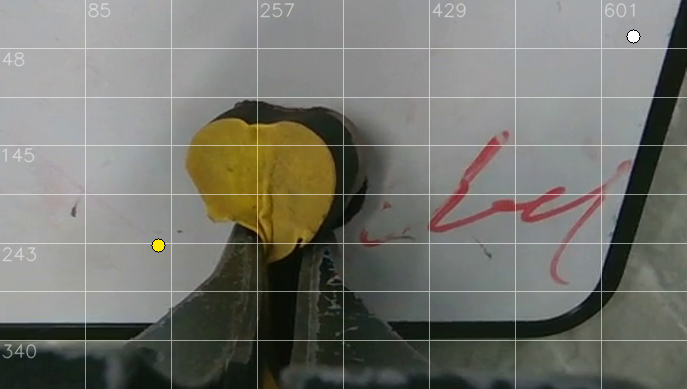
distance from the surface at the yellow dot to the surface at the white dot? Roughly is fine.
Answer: roughly 128 mm
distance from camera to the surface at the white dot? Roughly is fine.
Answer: roughly 148 mm
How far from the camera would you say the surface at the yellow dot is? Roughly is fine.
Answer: roughly 167 mm
